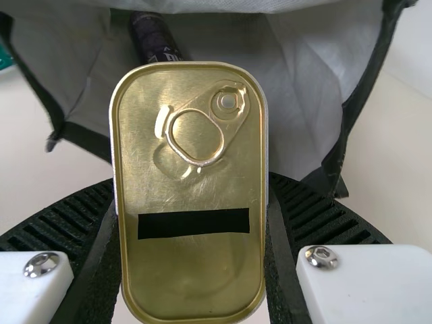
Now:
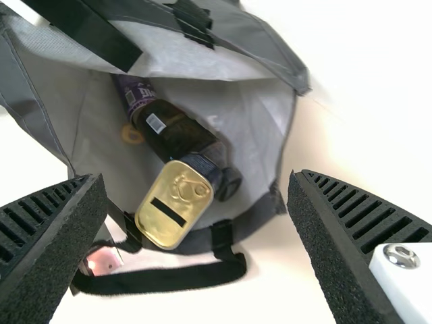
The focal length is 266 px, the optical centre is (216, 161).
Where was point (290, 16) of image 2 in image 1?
out of view
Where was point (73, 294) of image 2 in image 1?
hidden
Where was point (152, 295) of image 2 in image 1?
hidden
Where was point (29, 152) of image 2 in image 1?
[34, 122]
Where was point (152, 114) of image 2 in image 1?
hidden
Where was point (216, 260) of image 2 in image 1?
hidden
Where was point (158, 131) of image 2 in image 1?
hidden
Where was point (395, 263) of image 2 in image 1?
on the gripper
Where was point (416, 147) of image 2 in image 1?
out of view
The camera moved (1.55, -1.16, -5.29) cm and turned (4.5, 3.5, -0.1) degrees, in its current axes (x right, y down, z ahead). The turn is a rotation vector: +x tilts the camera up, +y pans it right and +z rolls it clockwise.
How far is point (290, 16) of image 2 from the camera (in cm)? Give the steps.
Match in image 1: out of view, so can't triangulate
Depth by eye ≈ 40.7 cm
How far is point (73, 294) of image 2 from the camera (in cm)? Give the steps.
Match in image 1: hidden, so can't triangulate
Depth by eye ≈ 28.1 cm
